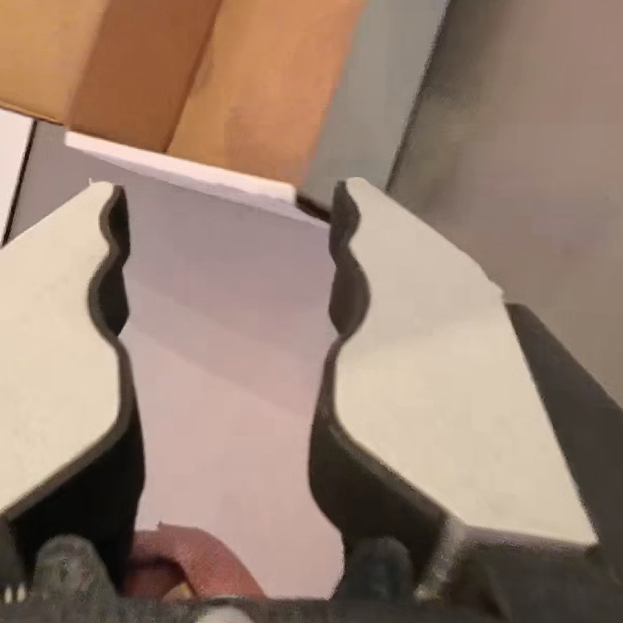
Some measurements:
> camera distance: the spot at pixel (279, 231) less than the spot at pixel (405, 7)? Reply YES or NO.
NO
> is the spot at pixel (32, 362) closer than 4 cm to the camera
Reply YES or NO.
NO
> Which of the spot at pixel (230, 14) and the spot at pixel (576, 620) is the camera farther from?
The spot at pixel (230, 14)
> Between the spot at pixel (604, 442) and the spot at pixel (614, 5), which is at greater depth?
The spot at pixel (614, 5)
> Measure the straight-line distance from the spot at pixel (604, 442) to the spot at pixel (614, 5). Roughly is fine.
Around 16 cm
